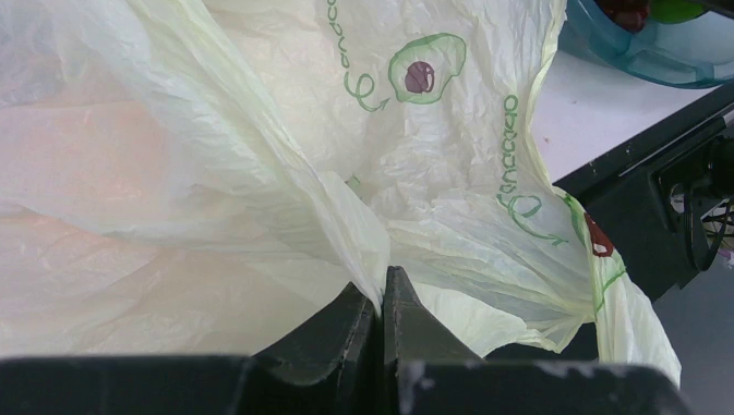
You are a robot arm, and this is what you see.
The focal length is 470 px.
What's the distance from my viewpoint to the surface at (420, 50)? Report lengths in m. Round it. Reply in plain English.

The depth of the surface at (420, 50) is 0.28 m.

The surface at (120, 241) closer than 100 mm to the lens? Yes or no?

no

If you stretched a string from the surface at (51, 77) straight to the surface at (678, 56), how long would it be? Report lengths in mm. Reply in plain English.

The direct distance between the surface at (51, 77) and the surface at (678, 56) works out to 436 mm.

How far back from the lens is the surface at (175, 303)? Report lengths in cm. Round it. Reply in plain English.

The surface at (175, 303) has a depth from the camera of 29 cm.

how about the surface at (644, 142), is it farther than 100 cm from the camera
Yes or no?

no

